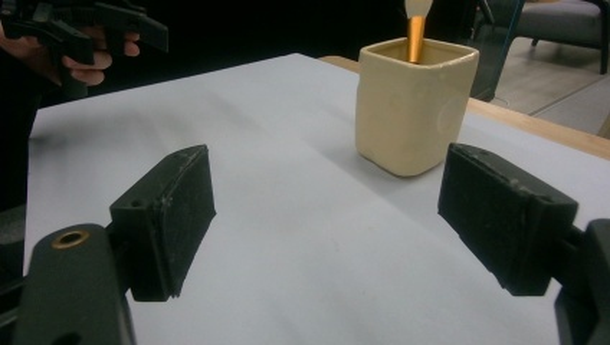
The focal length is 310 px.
Input: Is the cream square cup more than 5.2 cm wide from edge to edge? Return a boolean.
Output: True
Input: Relative to the cream square cup seen at (412,97), where is the gold ferrule seen at (416,20) along the camera's left/right, up/down and forward/back axes?
Output: Right by 2.3 cm, then up by 8.8 cm, then forward by 5.2 cm
